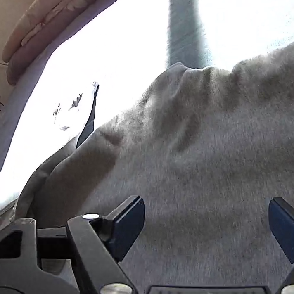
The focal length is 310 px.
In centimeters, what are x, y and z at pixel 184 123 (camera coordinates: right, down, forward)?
(3.7, -2.3, 30.2)

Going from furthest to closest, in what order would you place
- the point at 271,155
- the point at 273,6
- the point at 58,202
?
the point at 58,202
the point at 273,6
the point at 271,155

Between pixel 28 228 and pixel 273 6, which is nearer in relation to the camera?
pixel 28 228

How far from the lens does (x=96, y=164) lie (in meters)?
0.386

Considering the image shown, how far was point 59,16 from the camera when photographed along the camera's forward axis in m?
1.211

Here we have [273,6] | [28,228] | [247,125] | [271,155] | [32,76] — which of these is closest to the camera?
[28,228]

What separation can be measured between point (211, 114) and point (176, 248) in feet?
0.414

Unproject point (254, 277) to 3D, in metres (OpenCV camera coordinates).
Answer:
(0.065, 0.085, 0.177)

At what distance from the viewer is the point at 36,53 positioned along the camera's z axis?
1369 millimetres

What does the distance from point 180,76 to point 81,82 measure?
13.24 inches

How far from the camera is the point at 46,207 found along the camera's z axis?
0.420m

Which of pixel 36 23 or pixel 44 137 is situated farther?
pixel 36 23

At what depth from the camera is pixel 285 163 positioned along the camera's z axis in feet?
0.662

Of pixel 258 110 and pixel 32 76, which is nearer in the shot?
pixel 258 110

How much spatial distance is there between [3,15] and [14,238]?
252.1 centimetres

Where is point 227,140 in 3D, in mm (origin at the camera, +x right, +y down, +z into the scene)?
(67, -5, 251)

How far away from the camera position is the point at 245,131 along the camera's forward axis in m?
0.241

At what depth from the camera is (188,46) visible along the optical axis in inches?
15.49

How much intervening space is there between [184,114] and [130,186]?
3.66 inches

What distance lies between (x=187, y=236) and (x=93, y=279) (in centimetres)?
18.3

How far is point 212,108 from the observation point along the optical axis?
11.19 inches

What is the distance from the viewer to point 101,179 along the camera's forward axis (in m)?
0.369

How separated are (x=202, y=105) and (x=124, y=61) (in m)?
0.261
